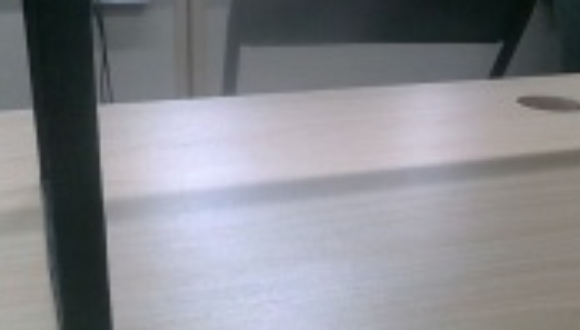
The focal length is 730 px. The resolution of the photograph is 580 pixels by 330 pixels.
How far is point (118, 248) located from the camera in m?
0.306

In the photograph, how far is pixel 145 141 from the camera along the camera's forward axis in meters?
0.453

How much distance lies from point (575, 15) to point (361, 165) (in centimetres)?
129.0

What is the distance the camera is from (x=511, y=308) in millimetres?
272

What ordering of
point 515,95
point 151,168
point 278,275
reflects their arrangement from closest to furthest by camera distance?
point 278,275 → point 151,168 → point 515,95

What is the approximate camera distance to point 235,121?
496 mm

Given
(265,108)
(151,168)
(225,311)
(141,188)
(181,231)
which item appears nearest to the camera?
(225,311)

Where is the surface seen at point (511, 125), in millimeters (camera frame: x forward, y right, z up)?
(504, 150, 28)

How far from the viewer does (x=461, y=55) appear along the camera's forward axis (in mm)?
1730

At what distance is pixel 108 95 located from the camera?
1.527 meters

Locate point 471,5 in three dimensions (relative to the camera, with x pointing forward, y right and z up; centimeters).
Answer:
(102.9, 25.3, 22.5)

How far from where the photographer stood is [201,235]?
1.060 ft

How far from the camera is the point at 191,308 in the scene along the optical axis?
0.263 m

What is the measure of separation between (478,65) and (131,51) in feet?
2.689

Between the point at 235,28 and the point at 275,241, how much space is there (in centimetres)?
70.6

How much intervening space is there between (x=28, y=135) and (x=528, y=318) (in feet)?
1.076

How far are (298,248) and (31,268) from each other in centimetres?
11.1

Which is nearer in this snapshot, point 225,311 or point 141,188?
point 225,311

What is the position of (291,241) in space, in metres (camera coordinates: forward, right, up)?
(0.319, 0.000, -0.033)

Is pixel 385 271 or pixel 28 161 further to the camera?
pixel 28 161

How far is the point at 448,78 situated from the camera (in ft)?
5.671

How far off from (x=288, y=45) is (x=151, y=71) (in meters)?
0.609
